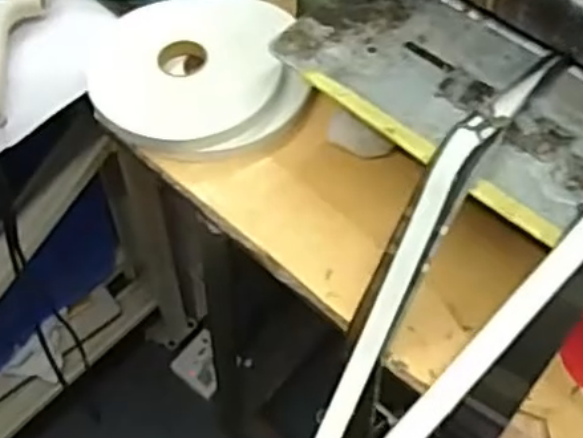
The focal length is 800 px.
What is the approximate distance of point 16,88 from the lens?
0.666 meters

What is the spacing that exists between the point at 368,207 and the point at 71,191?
0.358 meters

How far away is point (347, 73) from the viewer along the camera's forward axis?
0.550 meters

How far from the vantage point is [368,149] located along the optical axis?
606mm

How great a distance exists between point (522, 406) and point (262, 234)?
0.208 meters

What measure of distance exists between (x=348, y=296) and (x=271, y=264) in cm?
5.9

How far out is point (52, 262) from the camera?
1.088 m

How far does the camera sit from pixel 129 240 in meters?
1.065

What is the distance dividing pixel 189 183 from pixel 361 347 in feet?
0.581

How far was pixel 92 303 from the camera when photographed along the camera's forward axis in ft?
3.740

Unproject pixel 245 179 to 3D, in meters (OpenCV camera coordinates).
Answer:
(-0.037, -0.030, 0.610)

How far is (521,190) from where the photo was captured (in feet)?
1.630

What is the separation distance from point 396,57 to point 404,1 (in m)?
0.054

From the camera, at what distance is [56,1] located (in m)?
0.710

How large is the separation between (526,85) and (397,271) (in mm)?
146

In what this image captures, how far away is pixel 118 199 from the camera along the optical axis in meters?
0.996

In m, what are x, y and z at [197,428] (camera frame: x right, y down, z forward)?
(-0.161, 0.351, 1.344)

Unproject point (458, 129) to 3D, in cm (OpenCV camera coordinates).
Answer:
(10.3, -5.6, 50.8)
